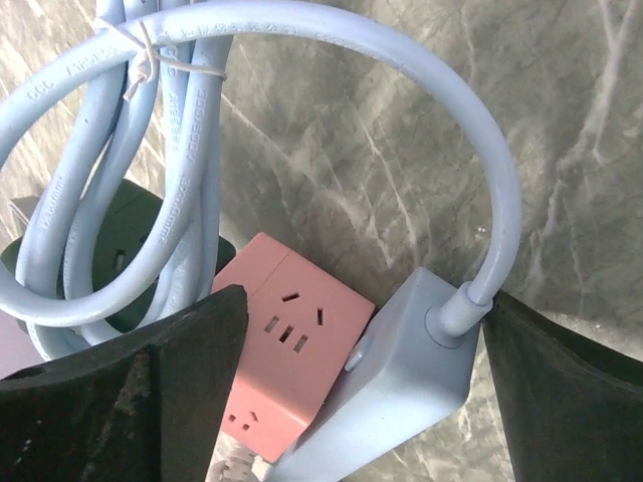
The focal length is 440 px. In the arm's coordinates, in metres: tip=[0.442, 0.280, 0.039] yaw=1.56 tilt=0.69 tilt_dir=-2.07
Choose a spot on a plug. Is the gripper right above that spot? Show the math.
Plug: pixel (308, 313)
Going straight down, the gripper lands at: (405, 258)
Error right in the picture: about -0.022 m
Error up in the picture: about -0.015 m
Picture right, in the arm's axes = (cos(yaw), sin(yaw)) = (cos(1.56), sin(1.56)) = (0.011, 1.000)
Picture up, in the arm's axes = (-sin(yaw), cos(yaw)) = (-1.000, 0.011)
Move = error right * picture right + error up * picture up = -0.022 * (0.011, 1.000) + (-0.015) * (-1.000, 0.011) = (0.015, -0.022) m
New position = tip + move = (0.442, 0.280) + (0.015, -0.022) = (0.457, 0.258) m
Length of the move = sqrt(0.015^2 + (-0.022)^2) = 0.027 m
Lined up (within 0.02 m)? 0.027 >= 0.02, so no
